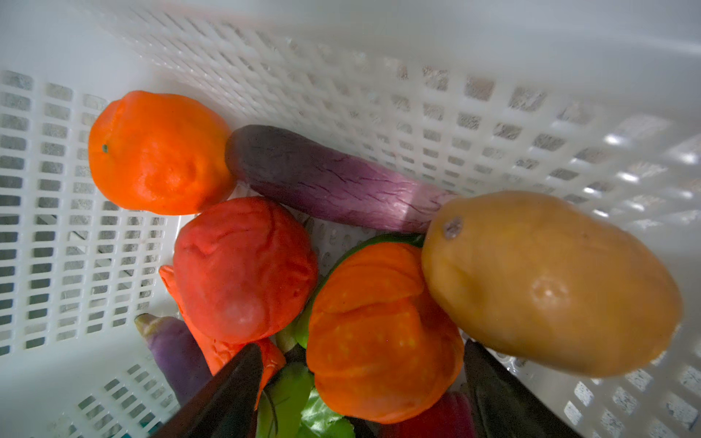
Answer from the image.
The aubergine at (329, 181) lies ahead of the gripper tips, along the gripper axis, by 0.06 metres.
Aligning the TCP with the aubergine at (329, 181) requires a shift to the left.
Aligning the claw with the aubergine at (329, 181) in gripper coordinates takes 0.01 metres left and 0.05 metres up.
